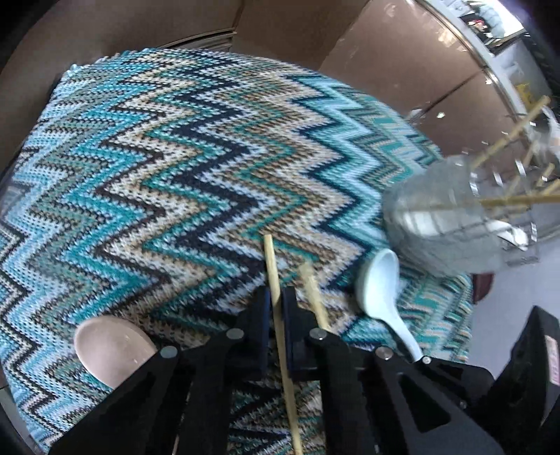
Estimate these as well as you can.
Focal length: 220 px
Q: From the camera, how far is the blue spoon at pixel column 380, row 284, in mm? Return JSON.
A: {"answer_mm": 139}
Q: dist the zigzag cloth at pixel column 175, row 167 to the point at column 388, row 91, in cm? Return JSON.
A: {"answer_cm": 89.3}
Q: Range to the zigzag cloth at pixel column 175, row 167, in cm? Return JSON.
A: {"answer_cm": 12.2}
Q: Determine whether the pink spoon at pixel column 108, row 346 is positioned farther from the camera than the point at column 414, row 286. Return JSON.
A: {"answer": false}
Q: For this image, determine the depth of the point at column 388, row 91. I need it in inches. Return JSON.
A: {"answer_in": 24.7}
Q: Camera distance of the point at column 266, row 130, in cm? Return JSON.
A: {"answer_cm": 15.2}
